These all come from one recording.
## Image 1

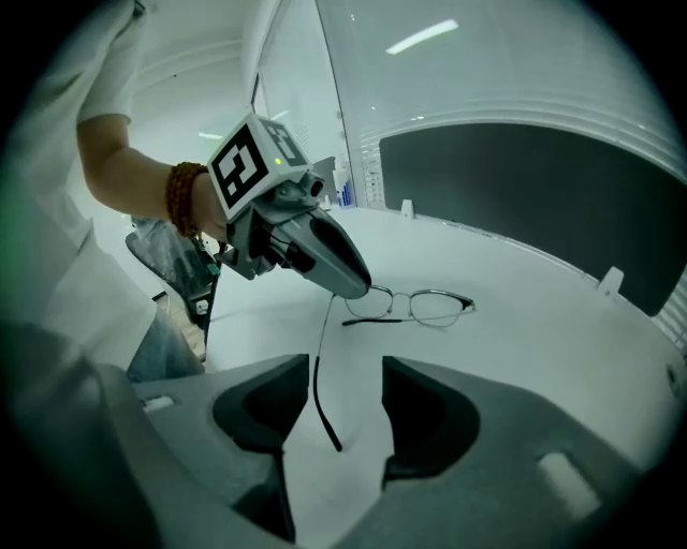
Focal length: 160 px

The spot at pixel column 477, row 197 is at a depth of 28.2cm.
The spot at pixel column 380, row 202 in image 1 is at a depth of 58.0cm.
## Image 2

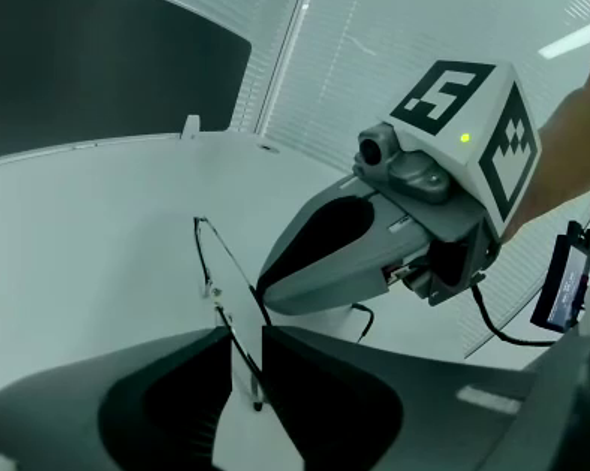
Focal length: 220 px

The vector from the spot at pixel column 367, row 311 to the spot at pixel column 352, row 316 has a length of 2.5cm.
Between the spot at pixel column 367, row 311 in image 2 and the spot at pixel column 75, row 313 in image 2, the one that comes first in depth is the spot at pixel column 75, row 313 in image 2.
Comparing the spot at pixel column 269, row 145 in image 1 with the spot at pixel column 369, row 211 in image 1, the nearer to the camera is the spot at pixel column 269, row 145 in image 1.
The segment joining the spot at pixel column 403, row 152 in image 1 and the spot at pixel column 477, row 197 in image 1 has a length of 24.1cm.
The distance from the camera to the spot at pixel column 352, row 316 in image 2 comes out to 22.5cm.
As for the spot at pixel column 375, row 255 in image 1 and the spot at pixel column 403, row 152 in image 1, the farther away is the spot at pixel column 403, row 152 in image 1.
